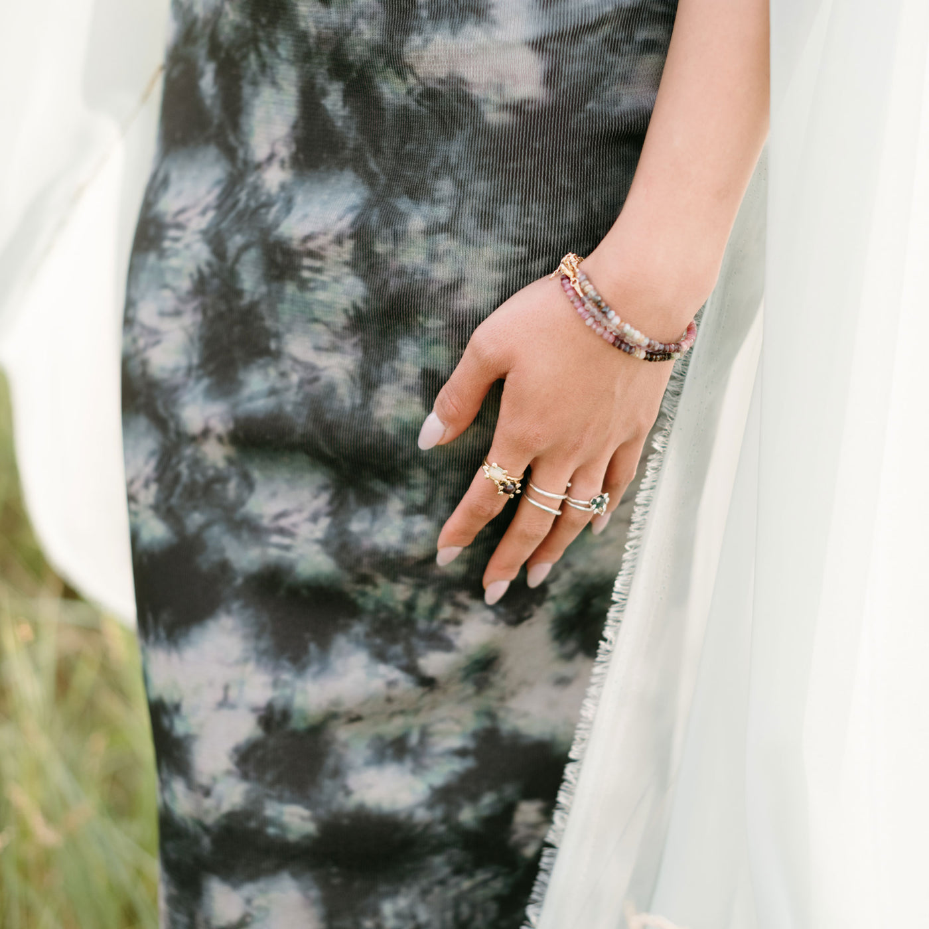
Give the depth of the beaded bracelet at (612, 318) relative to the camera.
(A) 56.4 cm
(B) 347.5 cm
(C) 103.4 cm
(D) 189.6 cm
A
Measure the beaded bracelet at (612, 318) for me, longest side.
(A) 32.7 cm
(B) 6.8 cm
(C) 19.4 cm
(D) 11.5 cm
B
